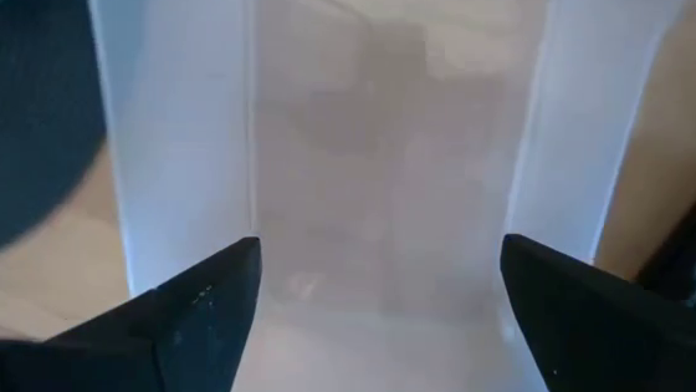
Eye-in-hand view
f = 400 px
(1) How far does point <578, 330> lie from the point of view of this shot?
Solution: 75 millimeters
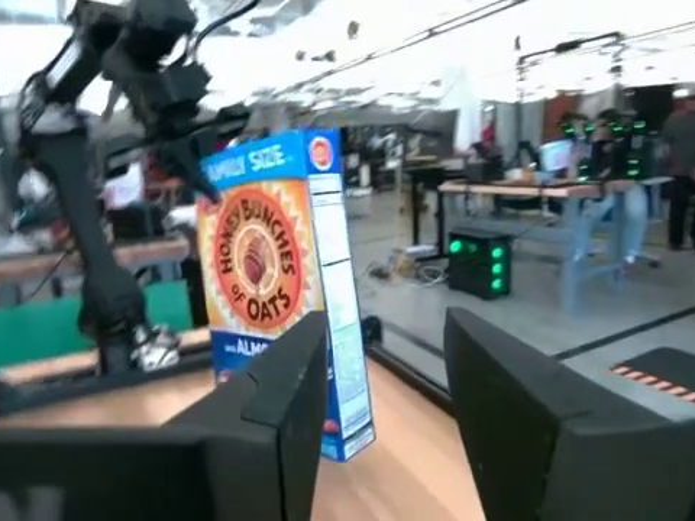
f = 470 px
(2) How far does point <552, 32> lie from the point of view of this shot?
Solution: 4197 millimeters
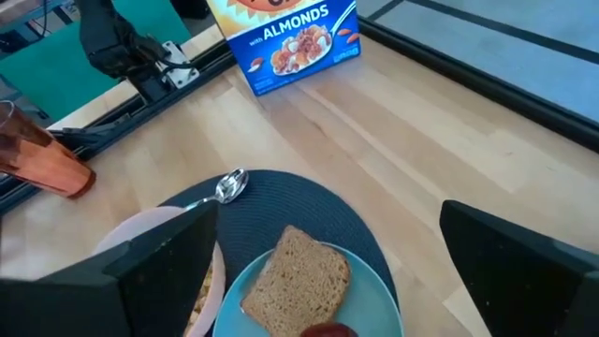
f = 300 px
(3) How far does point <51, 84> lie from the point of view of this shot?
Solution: 1548 millimeters
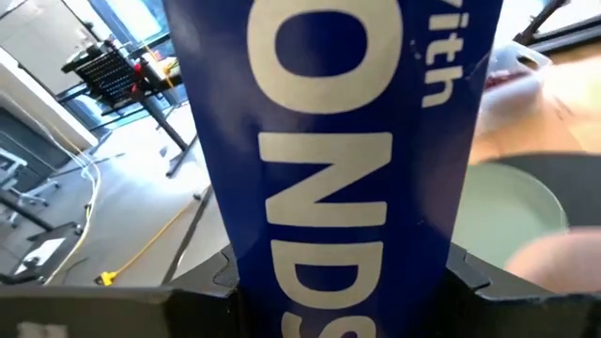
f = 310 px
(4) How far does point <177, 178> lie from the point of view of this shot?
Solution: 2761 millimeters
